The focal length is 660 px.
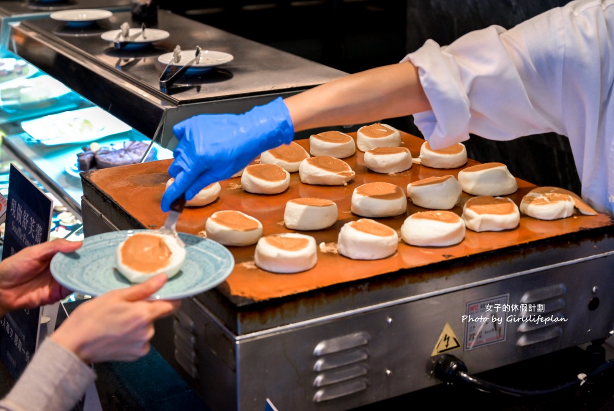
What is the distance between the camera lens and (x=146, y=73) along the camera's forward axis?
2.64 meters

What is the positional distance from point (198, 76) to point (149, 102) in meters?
0.38

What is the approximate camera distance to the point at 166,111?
7.20ft

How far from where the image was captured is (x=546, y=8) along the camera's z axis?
11.5 feet

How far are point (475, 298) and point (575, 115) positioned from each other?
1.99 ft

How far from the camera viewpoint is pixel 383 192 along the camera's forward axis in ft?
5.82

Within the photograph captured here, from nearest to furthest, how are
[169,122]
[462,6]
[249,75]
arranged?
1. [169,122]
2. [249,75]
3. [462,6]

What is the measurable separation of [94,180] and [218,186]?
39 centimetres

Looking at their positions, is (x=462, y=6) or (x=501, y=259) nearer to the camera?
(x=501, y=259)

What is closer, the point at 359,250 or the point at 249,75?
the point at 359,250

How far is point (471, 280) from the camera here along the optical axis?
1516 mm

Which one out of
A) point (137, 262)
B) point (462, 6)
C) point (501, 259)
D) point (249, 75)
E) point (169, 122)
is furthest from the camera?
point (462, 6)

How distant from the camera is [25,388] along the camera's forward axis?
1170 mm

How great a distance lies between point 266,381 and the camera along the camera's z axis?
1.35 m

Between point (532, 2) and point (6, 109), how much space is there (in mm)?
2889

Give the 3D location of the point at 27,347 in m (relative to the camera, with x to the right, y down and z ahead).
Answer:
(-0.81, 0.41, 1.90)

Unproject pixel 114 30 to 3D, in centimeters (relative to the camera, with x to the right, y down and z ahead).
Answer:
(-98, -89, 337)

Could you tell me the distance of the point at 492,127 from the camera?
70.1 inches

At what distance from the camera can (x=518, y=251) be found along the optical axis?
1548mm

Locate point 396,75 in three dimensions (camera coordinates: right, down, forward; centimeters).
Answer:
(23, -33, 167)

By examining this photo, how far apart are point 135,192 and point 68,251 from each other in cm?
57

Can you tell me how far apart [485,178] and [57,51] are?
2084mm

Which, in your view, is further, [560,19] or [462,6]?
[462,6]
